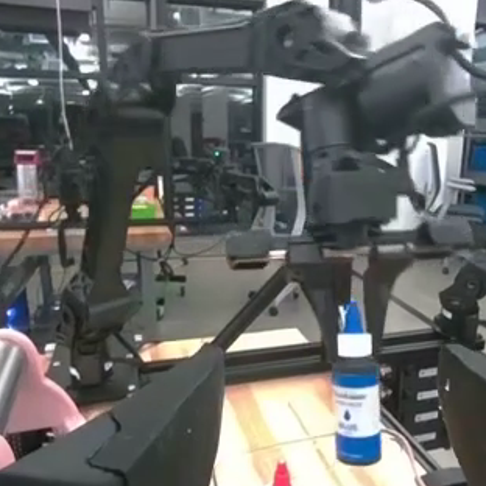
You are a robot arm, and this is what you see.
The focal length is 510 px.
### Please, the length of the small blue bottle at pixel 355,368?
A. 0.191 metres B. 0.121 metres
B

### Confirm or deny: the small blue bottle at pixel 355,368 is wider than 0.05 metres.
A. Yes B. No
B

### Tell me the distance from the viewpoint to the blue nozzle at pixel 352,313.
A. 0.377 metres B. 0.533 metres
A

